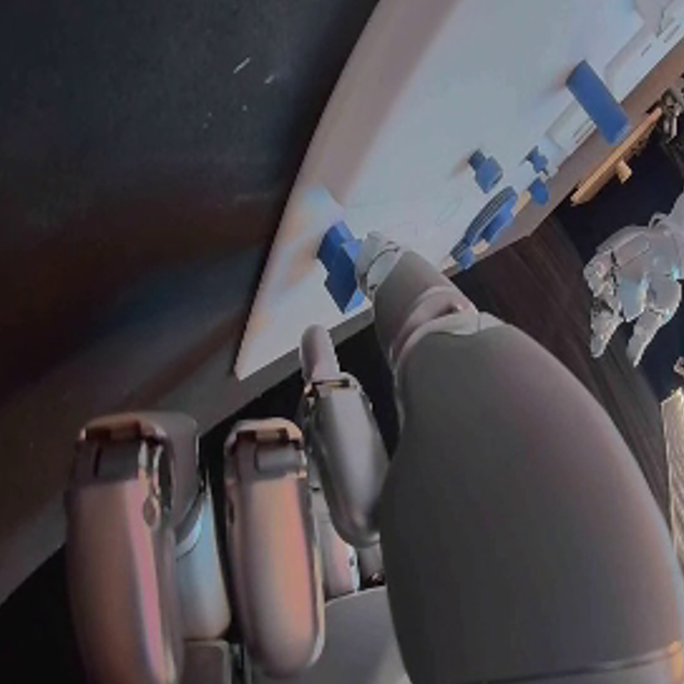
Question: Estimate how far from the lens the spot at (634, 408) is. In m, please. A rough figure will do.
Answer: 1.56m

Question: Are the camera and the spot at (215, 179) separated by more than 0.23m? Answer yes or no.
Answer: no

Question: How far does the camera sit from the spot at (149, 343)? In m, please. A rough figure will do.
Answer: 0.12m

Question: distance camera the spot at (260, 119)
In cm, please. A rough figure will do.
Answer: 9cm

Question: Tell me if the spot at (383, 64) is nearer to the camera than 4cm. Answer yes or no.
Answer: no

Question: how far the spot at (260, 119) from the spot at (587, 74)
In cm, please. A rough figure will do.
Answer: 16cm

